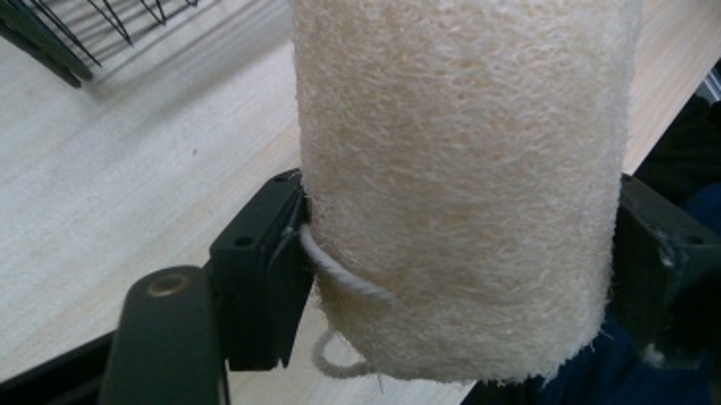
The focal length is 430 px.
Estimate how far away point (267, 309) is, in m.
0.07
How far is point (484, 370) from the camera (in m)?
0.07
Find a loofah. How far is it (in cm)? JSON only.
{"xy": [467, 26], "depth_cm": 5.6}
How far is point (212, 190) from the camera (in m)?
0.17
